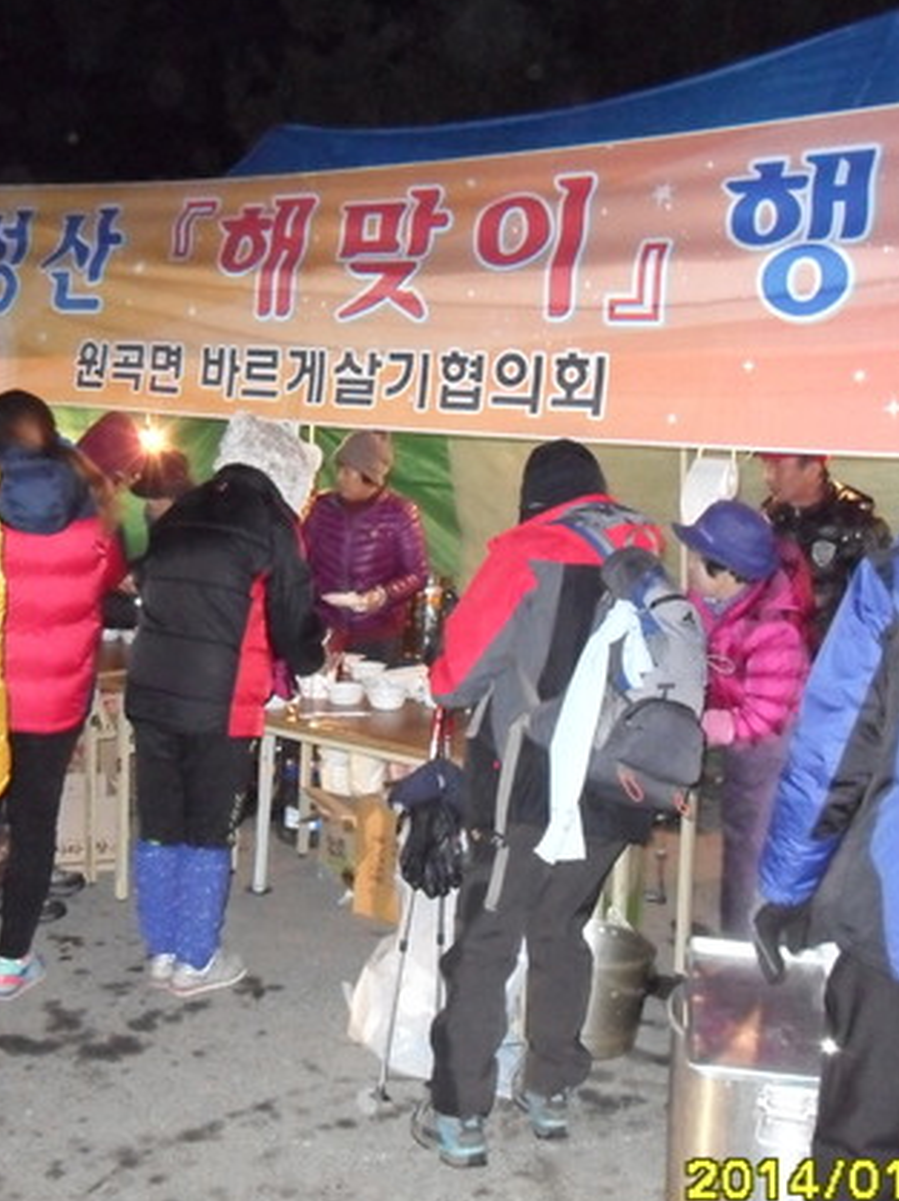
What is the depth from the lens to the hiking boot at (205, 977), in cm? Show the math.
Edge pixels: (169, 988), (243, 965)
Real span across the view ≈ 20.5 cm
Span in the image = sqrt((243 - 169)^2 + (988 - 965)^2) = 77 px
Focal length ≈ 1390 px
Distance = focal length * real span / span in the image = 1390 * 20.5 / 77 = 370.1 cm
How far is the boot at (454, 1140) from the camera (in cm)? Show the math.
Edge pixels: (412, 1128), (488, 1148)
Real span across the view ≈ 17.2 cm
Span in the image = sqrt((488 - 412)^2 + (1148 - 1128)^2) = 79 px
Distance = focal length * real span / span in the image = 1390 * 17.2 / 79 = 302.6 cm
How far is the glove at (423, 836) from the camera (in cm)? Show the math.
Edge pixels: (430, 759), (434, 899)
Real span across the view ≈ 30.9 cm
Span in the image = sqrt((434 - 430)^2 + (899 - 759)^2) = 140 px
Distance = focal length * real span / span in the image = 1390 * 30.9 / 140 = 306.8 cm
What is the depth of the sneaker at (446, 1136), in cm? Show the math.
Edge pixels: (412, 1128), (488, 1148)
Real span across the view ≈ 17.2 cm
Span in the image = sqrt((488 - 412)^2 + (1148 - 1128)^2) = 79 px
Distance = focal length * real span / span in the image = 1390 * 17.2 / 79 = 302.6 cm
